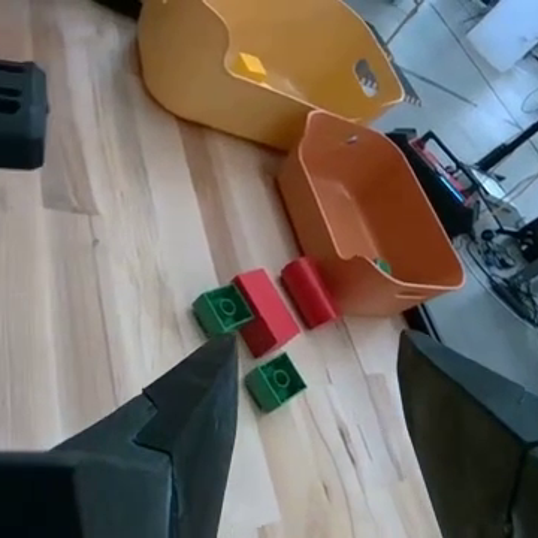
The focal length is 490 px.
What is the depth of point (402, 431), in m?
0.426
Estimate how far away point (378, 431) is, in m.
0.409
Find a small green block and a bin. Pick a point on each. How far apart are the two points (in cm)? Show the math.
Small green block: at (272, 381), depth ≈ 34.8 cm
Bin: at (362, 215), depth ≈ 57.1 cm
Offset in the image plane ≈ 18.0 cm
Depth offset = 57.1 - 34.8 = 22.3 cm
Total distance = sqrt(offset in the image plane^2 + depth offset^2) = sqrt(18.0^2 + 22.3^2) = 28.7 cm
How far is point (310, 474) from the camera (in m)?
0.347
